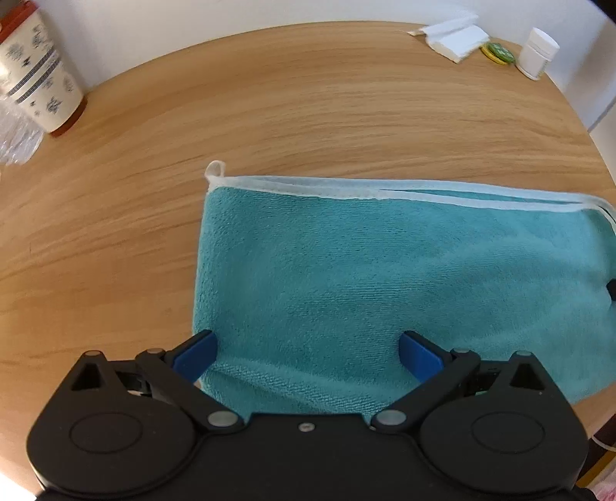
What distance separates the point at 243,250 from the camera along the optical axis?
159 millimetres

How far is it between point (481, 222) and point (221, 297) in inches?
6.45

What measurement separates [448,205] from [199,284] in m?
0.156

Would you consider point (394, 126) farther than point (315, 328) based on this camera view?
Yes

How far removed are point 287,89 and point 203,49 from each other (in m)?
0.132

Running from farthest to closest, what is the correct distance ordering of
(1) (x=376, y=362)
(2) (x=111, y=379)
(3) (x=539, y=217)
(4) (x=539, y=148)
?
1. (4) (x=539, y=148)
2. (3) (x=539, y=217)
3. (1) (x=376, y=362)
4. (2) (x=111, y=379)

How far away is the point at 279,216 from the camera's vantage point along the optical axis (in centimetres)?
16.5

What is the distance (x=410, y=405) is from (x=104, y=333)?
0.628 feet

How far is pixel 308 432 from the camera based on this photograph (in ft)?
0.180

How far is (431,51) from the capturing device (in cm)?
22.6

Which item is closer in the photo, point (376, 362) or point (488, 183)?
point (376, 362)

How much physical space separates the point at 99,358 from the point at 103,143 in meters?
0.229

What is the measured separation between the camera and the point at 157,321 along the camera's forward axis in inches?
6.28

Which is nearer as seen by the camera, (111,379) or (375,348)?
(111,379)

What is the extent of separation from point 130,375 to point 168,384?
0.023 meters

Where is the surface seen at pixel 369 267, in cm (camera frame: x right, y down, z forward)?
(3.2, 0.3, 15.6)

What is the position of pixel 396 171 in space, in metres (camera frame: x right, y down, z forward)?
(0.058, -0.060, 0.183)

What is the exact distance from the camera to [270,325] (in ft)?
0.488

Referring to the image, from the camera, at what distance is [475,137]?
0.631 ft

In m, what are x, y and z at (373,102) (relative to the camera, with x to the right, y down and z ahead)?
(0.050, -0.126, 0.202)

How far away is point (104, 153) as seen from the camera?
0.659ft

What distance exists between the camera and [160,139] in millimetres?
198

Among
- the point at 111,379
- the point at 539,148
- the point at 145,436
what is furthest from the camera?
the point at 539,148
